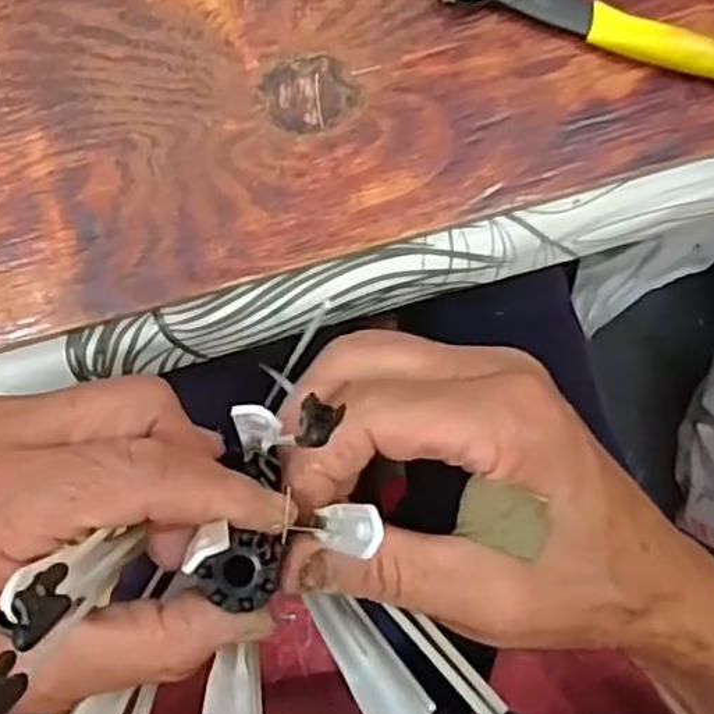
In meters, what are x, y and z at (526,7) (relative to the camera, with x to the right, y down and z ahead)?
(0.054, -0.118, 0.270)

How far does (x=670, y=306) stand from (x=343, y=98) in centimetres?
90.4

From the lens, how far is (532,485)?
22.6 cm

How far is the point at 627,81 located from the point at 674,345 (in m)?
0.87

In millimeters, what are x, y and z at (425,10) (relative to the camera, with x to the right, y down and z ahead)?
(22, -121, 275)

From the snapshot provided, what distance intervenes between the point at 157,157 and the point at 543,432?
157 millimetres

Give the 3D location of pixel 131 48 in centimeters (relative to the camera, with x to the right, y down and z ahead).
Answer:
(-8.2, -11.1, 26.9)

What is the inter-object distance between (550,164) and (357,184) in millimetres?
65

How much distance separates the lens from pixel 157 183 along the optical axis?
0.885ft

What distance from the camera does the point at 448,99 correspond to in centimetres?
27.6

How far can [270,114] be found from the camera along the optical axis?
0.892 feet

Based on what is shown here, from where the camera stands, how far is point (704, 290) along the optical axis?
108.1 centimetres

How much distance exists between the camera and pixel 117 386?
0.21m

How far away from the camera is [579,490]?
0.758 feet

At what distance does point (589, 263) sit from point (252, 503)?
73.3 cm

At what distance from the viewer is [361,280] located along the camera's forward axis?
292 mm

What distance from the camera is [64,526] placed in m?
0.19
